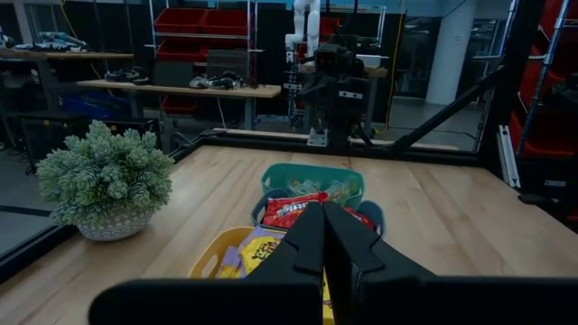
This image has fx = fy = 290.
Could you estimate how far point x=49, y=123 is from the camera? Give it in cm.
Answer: 236.1 cm from the camera.
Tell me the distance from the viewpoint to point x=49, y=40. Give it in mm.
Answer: Estimated at 3238 mm.
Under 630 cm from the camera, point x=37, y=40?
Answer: Yes.
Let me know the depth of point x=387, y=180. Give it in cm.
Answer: It's 61.4 cm away.
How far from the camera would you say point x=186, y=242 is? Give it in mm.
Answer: 386 mm.
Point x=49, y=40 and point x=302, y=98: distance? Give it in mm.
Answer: 4045 mm or so.
